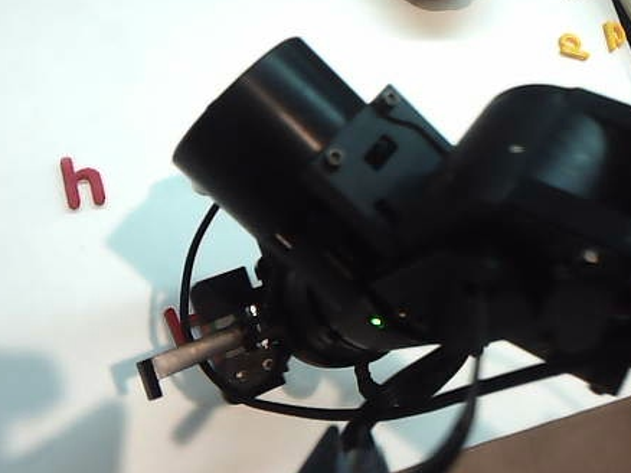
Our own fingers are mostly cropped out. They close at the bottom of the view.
Q1. how far till the fingertips are even with the red letter
A1. The red letter lies ahead of the gripper tips, along the gripper axis, by 28.6 centimeters.

Q2. Exercise: find the lateral displacement from the fingertips to the red letter.
A2. Centering the tool tip on the red letter calls for a sideways translation of 19.0 centimeters left.

